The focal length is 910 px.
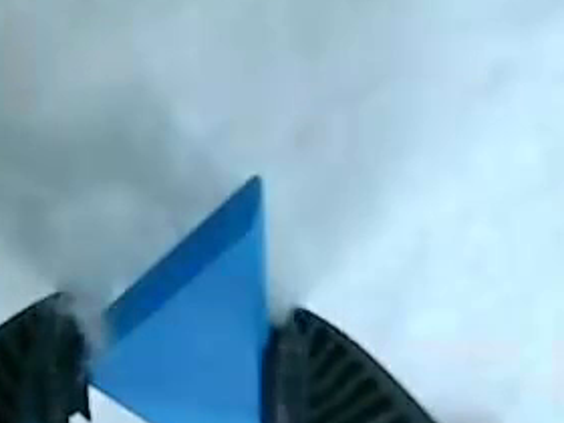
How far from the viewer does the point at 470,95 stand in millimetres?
121

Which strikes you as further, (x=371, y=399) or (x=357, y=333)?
(x=357, y=333)

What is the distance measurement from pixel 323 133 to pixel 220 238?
19mm

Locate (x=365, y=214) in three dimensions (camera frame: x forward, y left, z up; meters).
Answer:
(0.126, -0.011, 0.000)

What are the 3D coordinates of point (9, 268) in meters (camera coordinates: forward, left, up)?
(0.122, 0.038, -0.008)

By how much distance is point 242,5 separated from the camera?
111 mm

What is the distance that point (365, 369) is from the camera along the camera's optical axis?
112 millimetres

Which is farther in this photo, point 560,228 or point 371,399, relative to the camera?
point 560,228

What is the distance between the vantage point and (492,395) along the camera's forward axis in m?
0.144

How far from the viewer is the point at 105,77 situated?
0.113 metres

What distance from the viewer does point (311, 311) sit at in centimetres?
13.2

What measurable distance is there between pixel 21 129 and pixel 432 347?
6.8 cm

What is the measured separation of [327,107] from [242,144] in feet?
0.039

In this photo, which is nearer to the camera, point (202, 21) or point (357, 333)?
point (202, 21)

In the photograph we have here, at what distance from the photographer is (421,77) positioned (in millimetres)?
119

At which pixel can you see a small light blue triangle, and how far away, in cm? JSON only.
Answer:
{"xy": [196, 333], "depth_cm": 11.8}

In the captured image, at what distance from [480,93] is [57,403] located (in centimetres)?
6.7

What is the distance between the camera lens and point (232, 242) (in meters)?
0.114
